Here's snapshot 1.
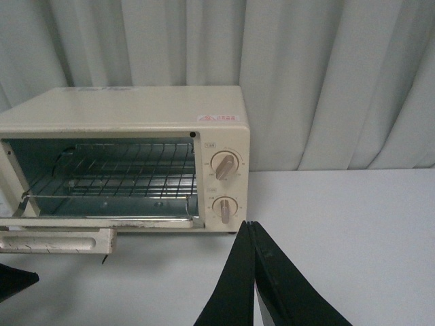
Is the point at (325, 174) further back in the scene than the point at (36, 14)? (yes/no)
Yes.
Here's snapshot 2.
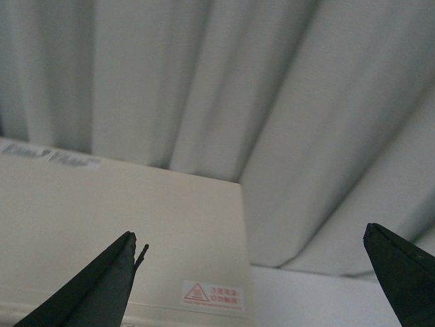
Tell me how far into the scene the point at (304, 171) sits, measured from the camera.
15.2 inches.
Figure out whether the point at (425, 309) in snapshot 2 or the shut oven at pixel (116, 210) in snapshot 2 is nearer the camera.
The point at (425, 309) in snapshot 2.
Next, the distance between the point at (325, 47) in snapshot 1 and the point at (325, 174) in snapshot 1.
10.9 inches.
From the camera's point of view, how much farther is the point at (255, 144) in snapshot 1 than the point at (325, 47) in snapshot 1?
4.2 inches.
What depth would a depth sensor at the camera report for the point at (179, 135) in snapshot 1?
13.5 inches.
